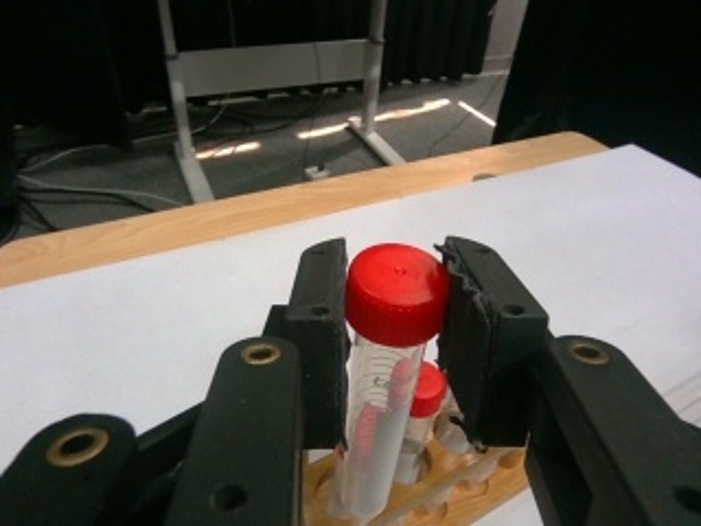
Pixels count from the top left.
Please estimate how far the red-capped tube at <391, 362> lies from point <699, 349>. Use m. Leave out the unit.
0.41
Determine the distance from point <325, 353> to point <691, 417>. Use m. Leave out the unit.
0.37
Is the red-capped tube at <391, 362> out past 0.07 m from the camera? Answer yes or no.
Yes
what depth is point <325, 353> at
Use m. Leave out the unit.
0.07
closest to cam between point <165, 123> and point <691, 417>?
point <691, 417>
Say whether point <432, 250> sits closer to the lens than point <585, 356> does. Answer yes or no.
No
point <699, 349> vs point <207, 189>, which is further away
point <207, 189>
Length of the straight line joining point <432, 250> and point <165, 123> in m? Leave out the unit.
1.88
